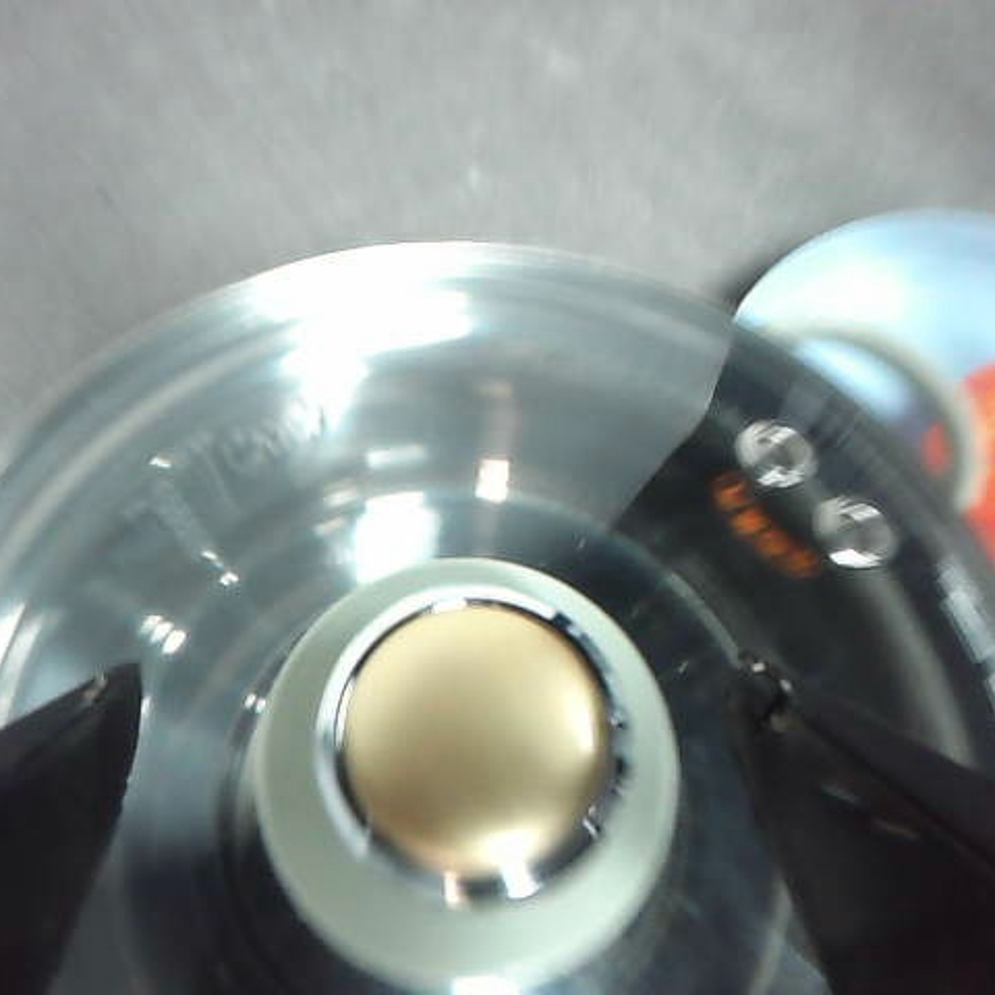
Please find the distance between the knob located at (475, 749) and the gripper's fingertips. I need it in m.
The distance separating the knob located at (475, 749) from the fingertips is 0.010 m.

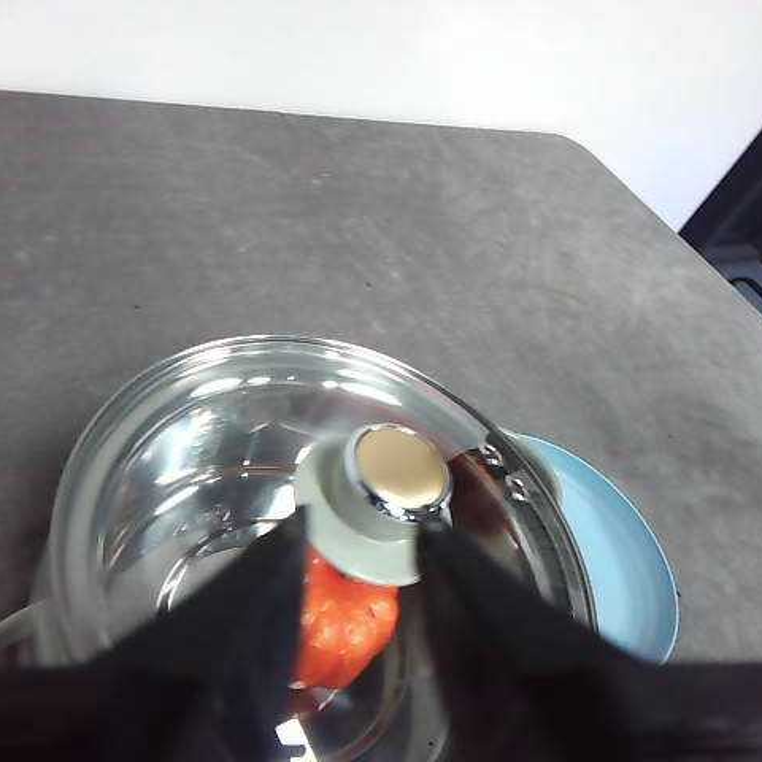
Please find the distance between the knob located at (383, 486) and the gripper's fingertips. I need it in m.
The distance separating the knob located at (383, 486) from the fingertips is 0.132 m.

